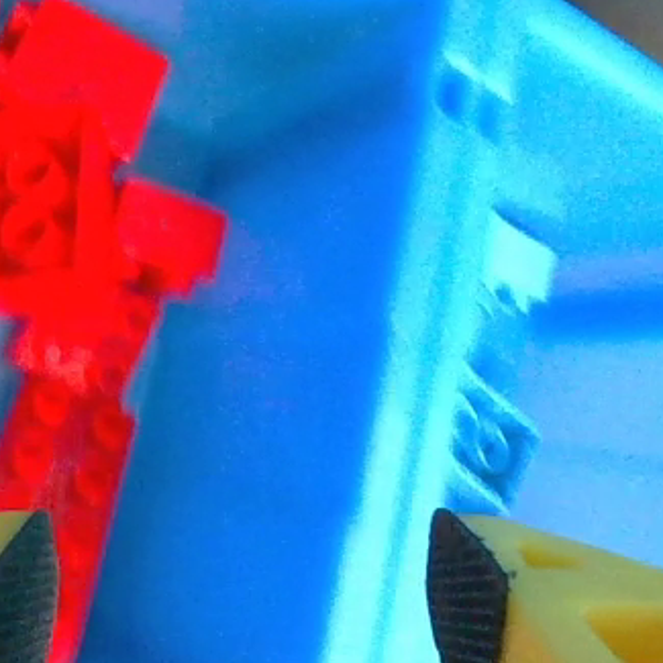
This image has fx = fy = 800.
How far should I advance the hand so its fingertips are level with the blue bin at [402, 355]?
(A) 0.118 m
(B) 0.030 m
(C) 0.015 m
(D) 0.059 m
(D) 0.059 m
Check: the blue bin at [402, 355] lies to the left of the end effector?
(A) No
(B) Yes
(A) No
